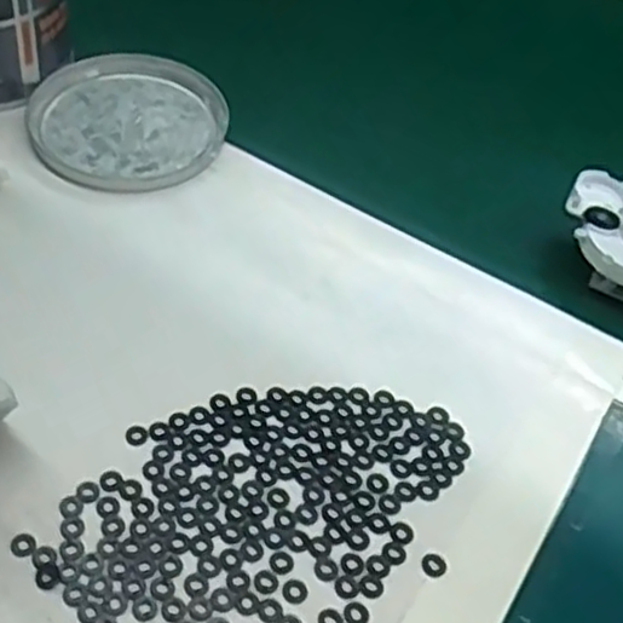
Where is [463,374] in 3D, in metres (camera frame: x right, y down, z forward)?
(0.080, 0.034, 0.454)

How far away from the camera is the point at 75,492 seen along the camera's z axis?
361 millimetres

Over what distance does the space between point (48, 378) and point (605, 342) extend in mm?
305

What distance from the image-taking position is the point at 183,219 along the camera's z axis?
0.48 metres

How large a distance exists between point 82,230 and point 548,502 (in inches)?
11.27

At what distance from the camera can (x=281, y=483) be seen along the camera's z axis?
0.39 m

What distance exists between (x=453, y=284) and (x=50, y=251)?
0.769 feet

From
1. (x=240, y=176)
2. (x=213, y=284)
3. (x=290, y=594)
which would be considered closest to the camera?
(x=290, y=594)

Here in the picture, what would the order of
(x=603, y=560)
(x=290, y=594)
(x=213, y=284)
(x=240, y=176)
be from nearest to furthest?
(x=290, y=594), (x=603, y=560), (x=213, y=284), (x=240, y=176)

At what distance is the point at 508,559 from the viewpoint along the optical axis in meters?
0.38

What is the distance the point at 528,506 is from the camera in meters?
0.40

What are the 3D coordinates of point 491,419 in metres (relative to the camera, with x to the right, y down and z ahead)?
(0.090, 0.055, 0.434)

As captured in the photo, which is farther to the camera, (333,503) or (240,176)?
(240,176)

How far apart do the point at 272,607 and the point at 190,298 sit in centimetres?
17.0

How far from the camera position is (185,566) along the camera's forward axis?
1.145ft

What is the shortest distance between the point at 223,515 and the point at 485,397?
0.16m

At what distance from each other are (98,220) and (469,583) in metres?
0.28

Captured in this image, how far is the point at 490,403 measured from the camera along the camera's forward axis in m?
0.44

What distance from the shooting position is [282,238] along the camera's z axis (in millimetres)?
479

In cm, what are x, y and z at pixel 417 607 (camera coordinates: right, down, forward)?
(4.5, 12.7, 35.8)

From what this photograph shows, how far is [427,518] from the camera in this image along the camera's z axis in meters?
0.39

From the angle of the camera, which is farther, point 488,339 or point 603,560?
point 488,339

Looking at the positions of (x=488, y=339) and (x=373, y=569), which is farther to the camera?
(x=488, y=339)
